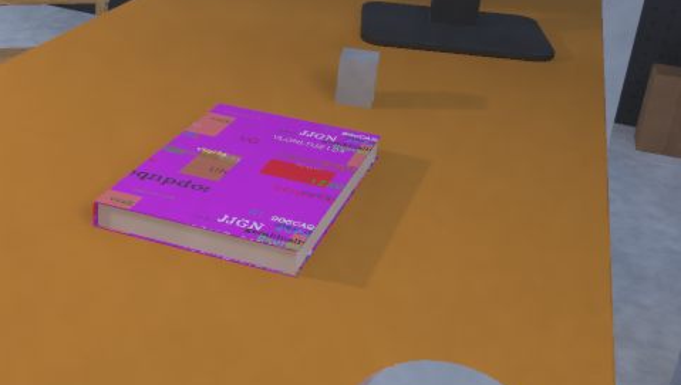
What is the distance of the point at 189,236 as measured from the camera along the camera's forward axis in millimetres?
575

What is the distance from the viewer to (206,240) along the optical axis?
0.573 metres

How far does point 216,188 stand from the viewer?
619mm

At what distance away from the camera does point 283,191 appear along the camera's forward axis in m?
0.626

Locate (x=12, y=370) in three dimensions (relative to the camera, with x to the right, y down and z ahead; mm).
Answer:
(-166, 90, 453)

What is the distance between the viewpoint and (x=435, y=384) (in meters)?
0.263

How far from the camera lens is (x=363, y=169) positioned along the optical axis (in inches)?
27.67

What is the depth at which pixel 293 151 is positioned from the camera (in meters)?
0.689

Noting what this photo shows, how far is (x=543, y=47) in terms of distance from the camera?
41.29 inches

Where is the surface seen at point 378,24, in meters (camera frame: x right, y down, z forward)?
(0.044, -0.196, 1.070)

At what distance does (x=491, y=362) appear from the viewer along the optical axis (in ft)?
1.659
